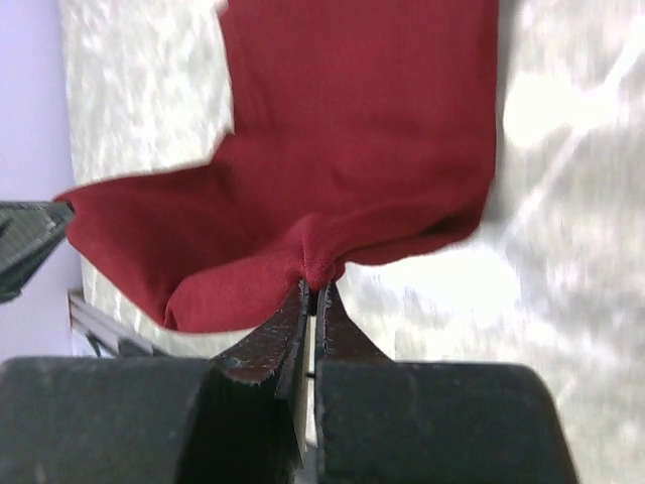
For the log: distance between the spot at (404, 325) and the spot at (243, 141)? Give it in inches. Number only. 8.4
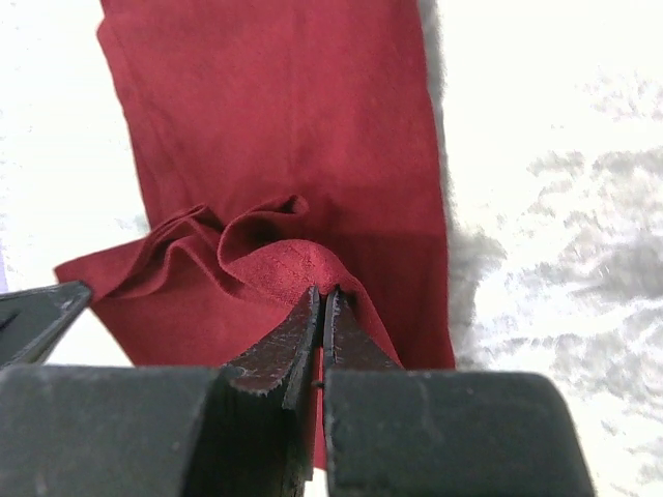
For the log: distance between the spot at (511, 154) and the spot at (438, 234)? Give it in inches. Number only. 1.9
